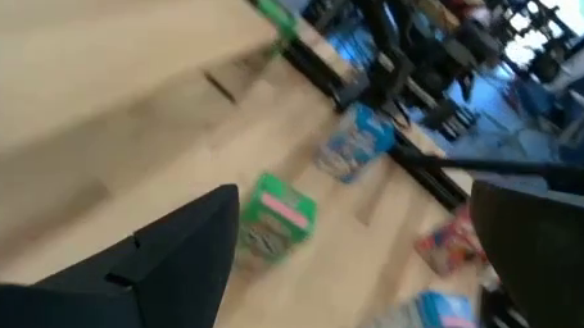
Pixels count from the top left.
The straight-line distance between the gripper tips and the green cereal box near <279, 213> is 30.6 cm.
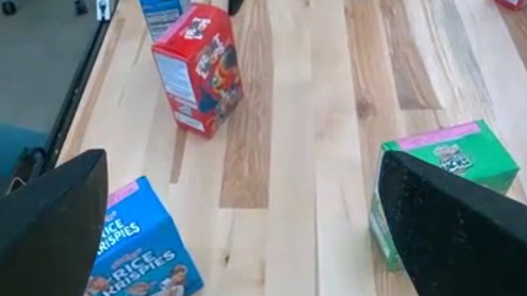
The straight-line distance between the gripper tips and the blue cereal box near <144, 277> is 26.4 cm.
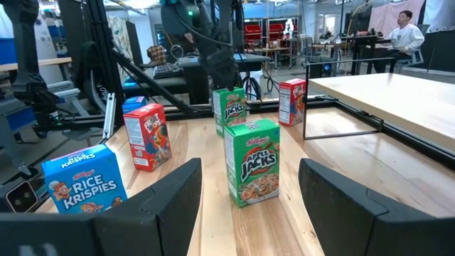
The straight-line distance between the gripper tips and the blue cereal box near <82, 178> is 24.3 cm.
